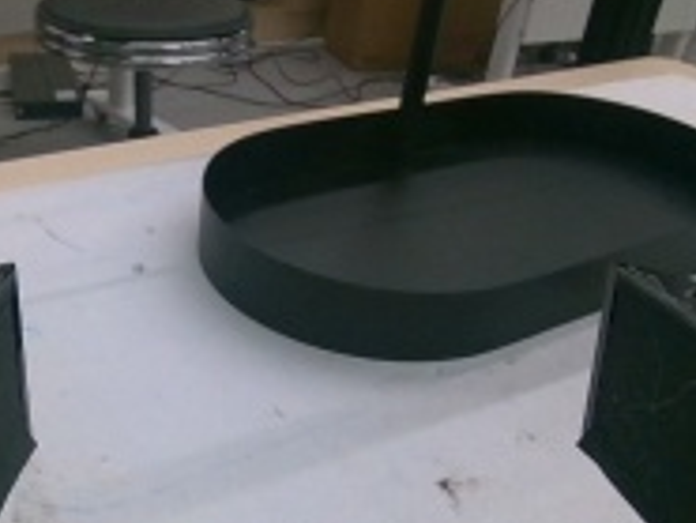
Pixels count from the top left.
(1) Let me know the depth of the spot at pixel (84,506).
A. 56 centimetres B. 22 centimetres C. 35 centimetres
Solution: B.
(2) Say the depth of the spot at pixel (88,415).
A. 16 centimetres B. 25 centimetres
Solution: B.
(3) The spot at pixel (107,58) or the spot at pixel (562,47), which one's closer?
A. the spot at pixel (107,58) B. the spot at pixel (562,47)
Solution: A.
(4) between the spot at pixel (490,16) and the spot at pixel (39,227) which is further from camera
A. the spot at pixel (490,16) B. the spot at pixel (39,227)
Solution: A.
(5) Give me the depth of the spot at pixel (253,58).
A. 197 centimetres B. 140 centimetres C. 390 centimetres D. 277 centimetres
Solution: D.
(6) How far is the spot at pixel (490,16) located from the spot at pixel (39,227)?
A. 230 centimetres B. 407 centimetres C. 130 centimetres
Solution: A.
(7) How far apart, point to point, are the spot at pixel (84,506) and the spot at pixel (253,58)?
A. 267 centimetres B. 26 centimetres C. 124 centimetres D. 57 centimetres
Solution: A.
